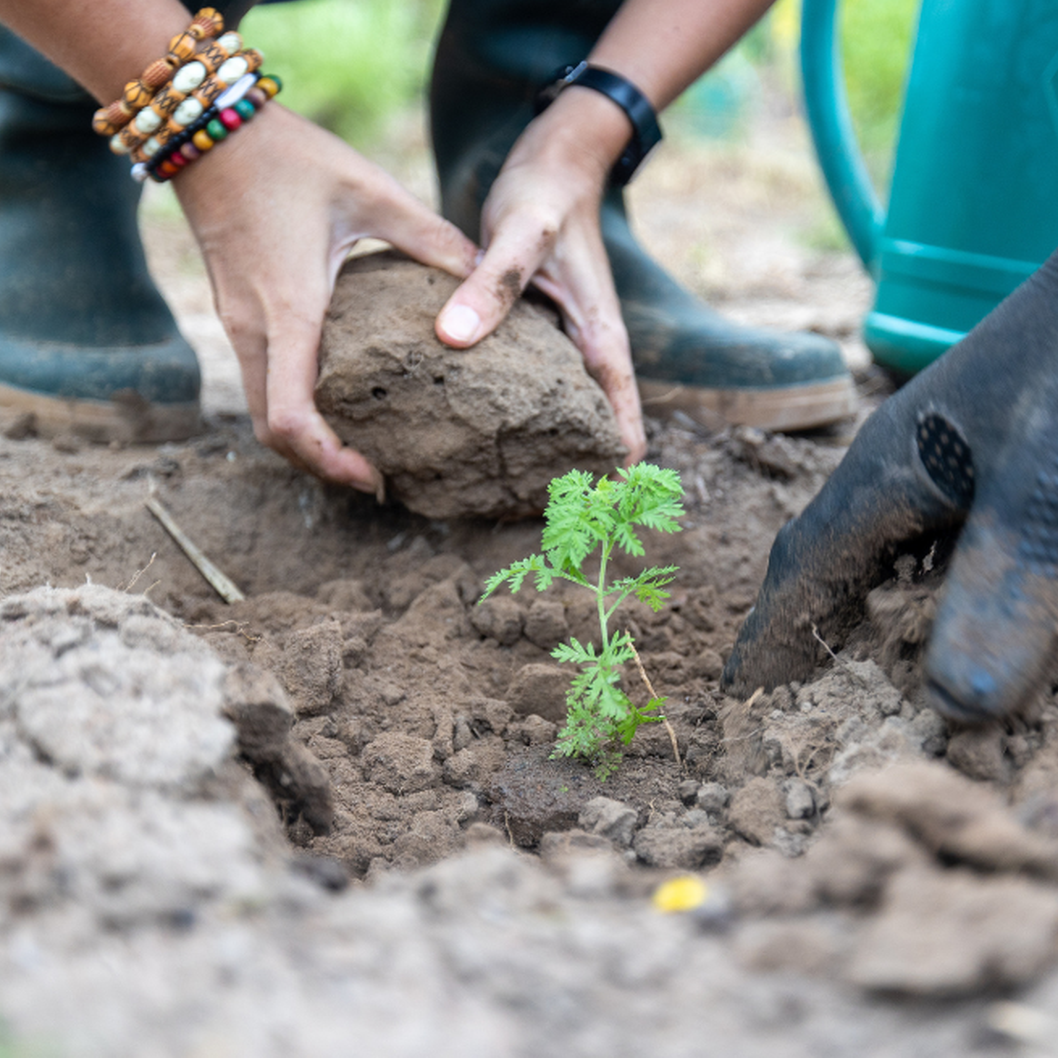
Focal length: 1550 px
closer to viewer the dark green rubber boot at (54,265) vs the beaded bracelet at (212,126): beaded bracelet
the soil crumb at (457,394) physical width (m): 0.117
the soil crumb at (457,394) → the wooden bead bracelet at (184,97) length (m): 0.138
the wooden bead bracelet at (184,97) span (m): 0.060
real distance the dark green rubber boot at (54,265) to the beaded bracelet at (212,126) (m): 0.190
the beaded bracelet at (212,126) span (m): 0.061
